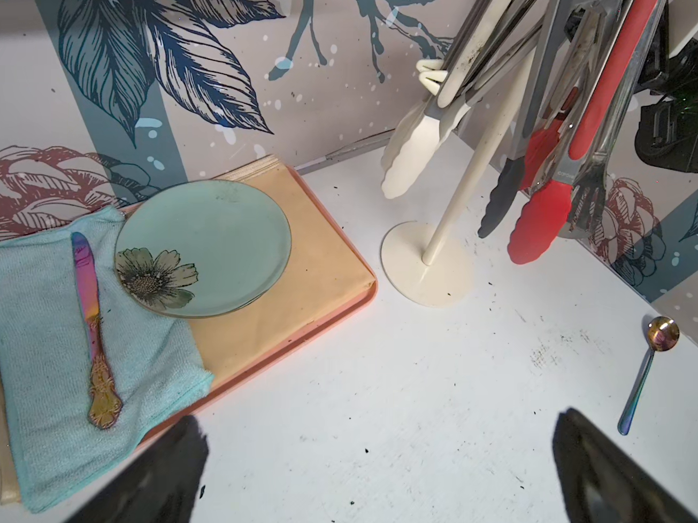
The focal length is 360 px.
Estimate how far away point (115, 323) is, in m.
0.37
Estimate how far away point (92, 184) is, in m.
0.44
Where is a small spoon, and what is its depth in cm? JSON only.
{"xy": [662, 330], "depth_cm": 53.0}
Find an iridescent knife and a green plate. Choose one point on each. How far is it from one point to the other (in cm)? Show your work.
Iridescent knife: pixel (106, 404), depth ≈ 33.2 cm
Green plate: pixel (202, 243), depth ≈ 45.6 cm
Difference in the image plane ≈ 13.6 cm
Depth difference = 45.6 - 33.2 = 12.4 cm
Straight-line distance = sqrt(difference in the image plane^2 + depth difference^2) = sqrt(13.6^2 + 12.4^2) = 18.4 cm
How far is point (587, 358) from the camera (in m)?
0.49
